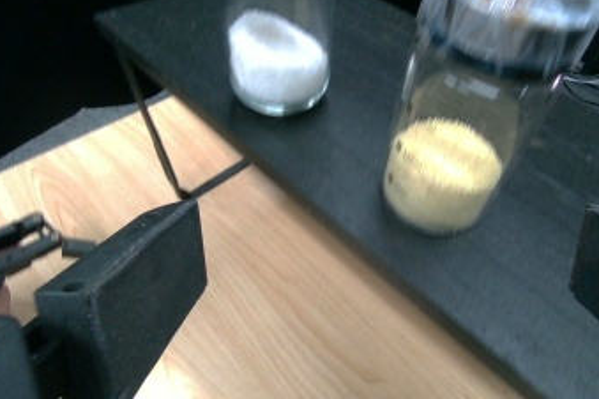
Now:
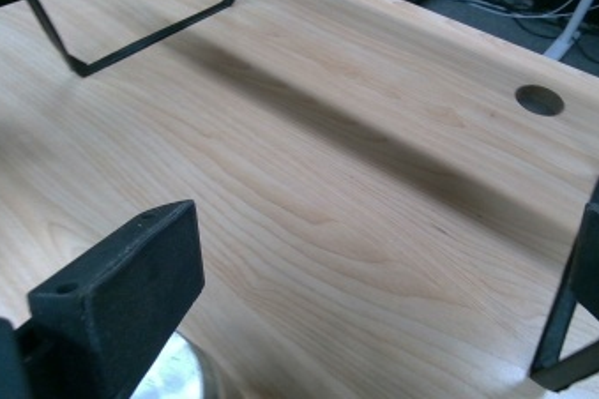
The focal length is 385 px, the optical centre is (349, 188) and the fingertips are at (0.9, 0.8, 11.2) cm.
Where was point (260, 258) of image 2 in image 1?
out of view
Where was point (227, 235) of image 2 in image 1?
[300, 388]
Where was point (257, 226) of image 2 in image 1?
[324, 381]
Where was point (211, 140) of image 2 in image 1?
[288, 284]
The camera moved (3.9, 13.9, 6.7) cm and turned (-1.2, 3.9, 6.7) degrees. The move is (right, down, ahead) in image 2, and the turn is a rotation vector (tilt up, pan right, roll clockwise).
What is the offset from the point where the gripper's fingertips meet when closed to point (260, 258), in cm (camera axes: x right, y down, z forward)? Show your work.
In image 1: out of view, so can't triangulate
Estimated depth ≈ 25.9 cm
Right of the camera = (x − centre x) × depth / focal length = (260 − 349) × 25.9 / 385 = -6.0 cm
Down from the camera = (y − centre y) × depth / focal length = (258 − 188) × 25.9 / 385 = 4.7 cm
Offset = (right, down, depth) − fingertips = (-6.0, 4.7, 25.9) − (0.9, 0.8, 11.2) = (-6.9, 3.9, 14.7) cm
Between the fingers? no
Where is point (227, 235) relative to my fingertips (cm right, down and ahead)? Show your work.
In image 1: (300, 388)
Lens distortion: small
With the camera's turn undone = (300, 388) rotated by (1.2, -3.9, -6.7) degrees = (297, 385)
Disparity in y = 385 − 235 = 150 px
Pixels from centre = 385 − 188 = 197 px
Depth = (focal length × move down − pixels from centre × move ahead) / disparity = (385 × 13.9 − 197 × 6.7) / 150 = (5351.5 − 1319.9) / 150 = 4031.6 / 150 = 26.9 cm
Right of the camera = (x − centre x) × depth / focal length = (227 − 349) × 26.9 / 385 = -8.5 cm
Down from the camera = (y − centre y) × depth / focal length = (235 − 188) × 26.9 / 385 = 3.3 cm
Offset = (right, down, depth) − fingertips = (-8.5, 3.3, 26.9) − (0.9, 0.8, 11.2) = (-9.4, 2.5, 15.7) cm
Between the fingers? no
